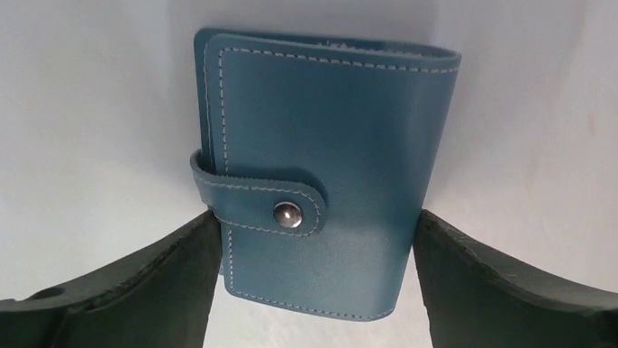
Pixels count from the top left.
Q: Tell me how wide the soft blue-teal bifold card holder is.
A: About 0.078 m.
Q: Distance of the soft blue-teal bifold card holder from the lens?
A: About 0.111 m.
